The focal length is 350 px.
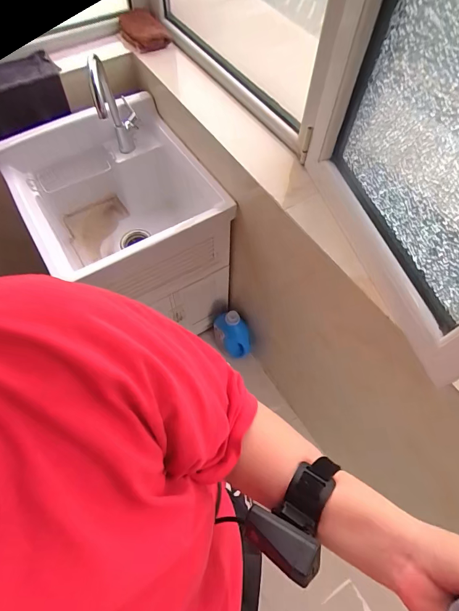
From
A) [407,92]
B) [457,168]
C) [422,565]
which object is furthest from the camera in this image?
[407,92]

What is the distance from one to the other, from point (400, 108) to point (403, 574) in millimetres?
643

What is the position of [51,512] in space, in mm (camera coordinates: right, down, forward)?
(-91, 106, 179)

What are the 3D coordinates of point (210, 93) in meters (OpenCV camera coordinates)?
(-0.068, -0.762, 1.255)

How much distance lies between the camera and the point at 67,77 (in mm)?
1083

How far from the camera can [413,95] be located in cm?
54.8

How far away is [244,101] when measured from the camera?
3.576 feet

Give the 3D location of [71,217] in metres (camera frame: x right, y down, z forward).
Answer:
(-0.547, -0.304, 1.207)

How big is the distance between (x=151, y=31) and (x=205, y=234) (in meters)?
0.61

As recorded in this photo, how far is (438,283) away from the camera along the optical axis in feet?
1.97

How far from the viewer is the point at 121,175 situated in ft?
3.64

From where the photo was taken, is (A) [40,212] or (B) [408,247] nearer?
(B) [408,247]

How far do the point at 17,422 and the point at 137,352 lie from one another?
0.07m

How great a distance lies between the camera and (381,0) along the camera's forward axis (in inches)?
22.31

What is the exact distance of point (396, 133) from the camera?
60.4cm

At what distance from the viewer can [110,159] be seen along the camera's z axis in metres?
1.11

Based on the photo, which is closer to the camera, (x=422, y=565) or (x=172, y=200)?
(x=422, y=565)

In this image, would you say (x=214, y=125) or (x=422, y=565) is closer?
(x=422, y=565)

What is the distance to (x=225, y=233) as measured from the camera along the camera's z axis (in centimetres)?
108.1

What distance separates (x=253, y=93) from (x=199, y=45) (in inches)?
12.21

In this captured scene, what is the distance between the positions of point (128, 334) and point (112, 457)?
75 mm

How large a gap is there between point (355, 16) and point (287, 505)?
2.449 ft

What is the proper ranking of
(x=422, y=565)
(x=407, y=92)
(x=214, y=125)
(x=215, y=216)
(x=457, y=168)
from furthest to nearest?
1. (x=214, y=125)
2. (x=215, y=216)
3. (x=407, y=92)
4. (x=457, y=168)
5. (x=422, y=565)
